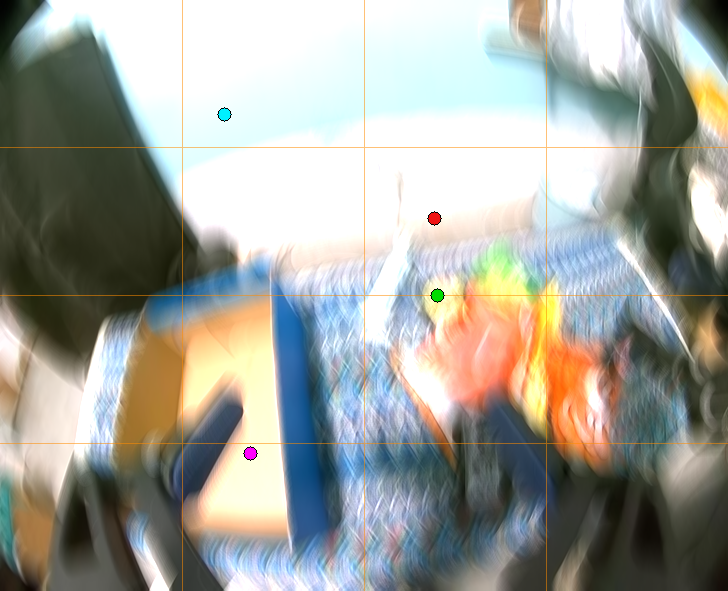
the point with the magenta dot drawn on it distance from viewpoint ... 31 cm
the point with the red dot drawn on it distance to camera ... 101 cm
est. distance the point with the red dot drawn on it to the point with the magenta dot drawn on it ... 94 cm
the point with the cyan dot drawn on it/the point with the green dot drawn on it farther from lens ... The point with the cyan dot drawn on it
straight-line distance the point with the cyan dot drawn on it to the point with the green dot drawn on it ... 75 cm
